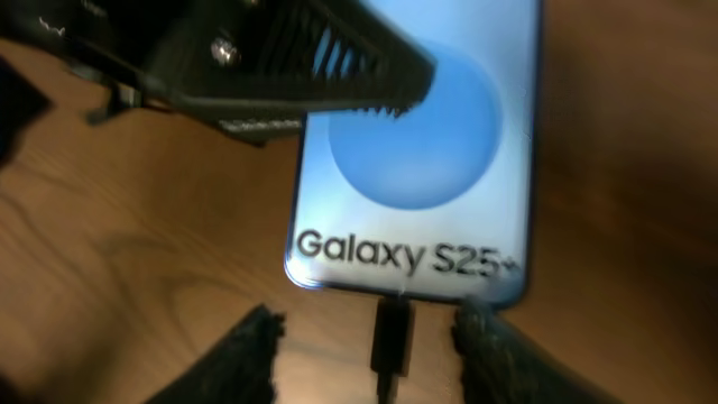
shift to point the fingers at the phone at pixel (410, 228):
Right: 1.7 cm, then up: 1.7 cm.
